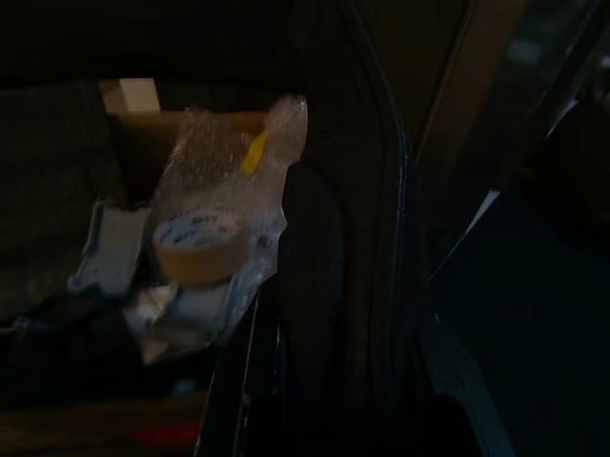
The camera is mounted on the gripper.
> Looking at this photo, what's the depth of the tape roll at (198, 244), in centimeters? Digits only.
28.3
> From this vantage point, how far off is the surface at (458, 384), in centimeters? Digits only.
6.3
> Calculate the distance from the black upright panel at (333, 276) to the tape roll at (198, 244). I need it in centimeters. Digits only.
22.4
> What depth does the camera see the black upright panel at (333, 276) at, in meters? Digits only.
0.076
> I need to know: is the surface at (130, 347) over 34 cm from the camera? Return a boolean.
False
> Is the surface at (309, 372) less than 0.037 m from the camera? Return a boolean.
False
